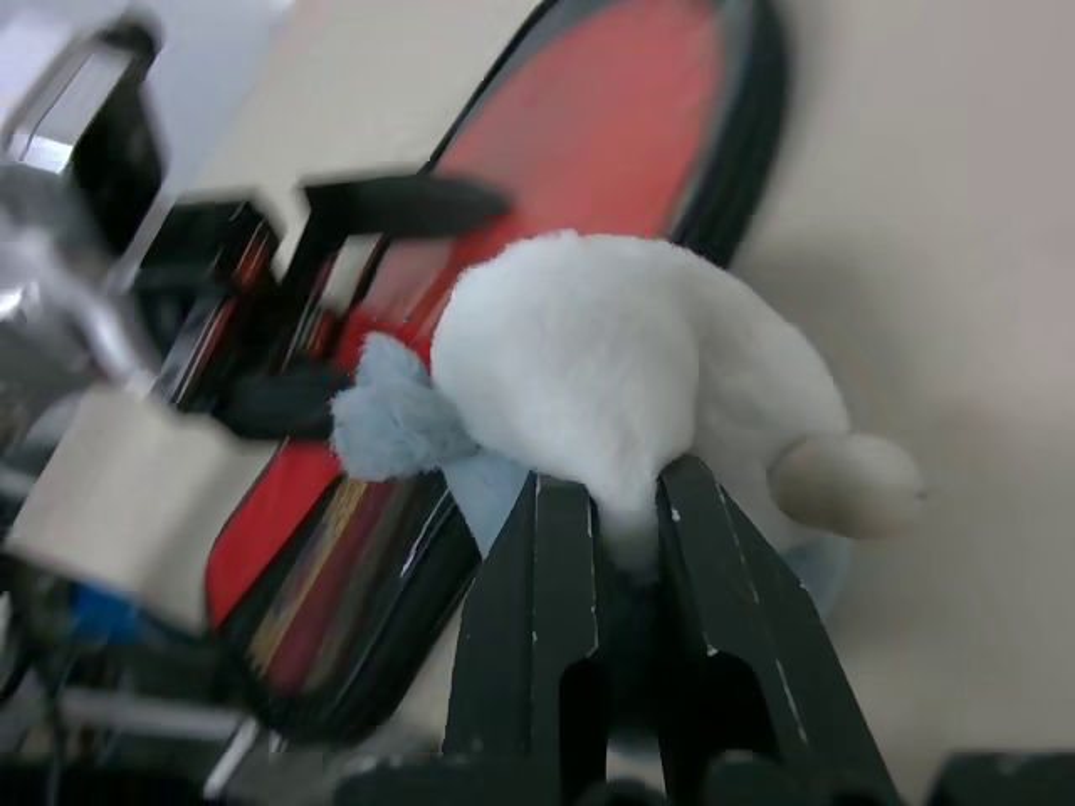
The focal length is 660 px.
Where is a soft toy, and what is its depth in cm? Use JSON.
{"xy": [595, 356], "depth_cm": 8.4}
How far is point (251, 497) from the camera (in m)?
0.28
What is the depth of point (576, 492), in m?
0.07
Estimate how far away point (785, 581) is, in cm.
6.7
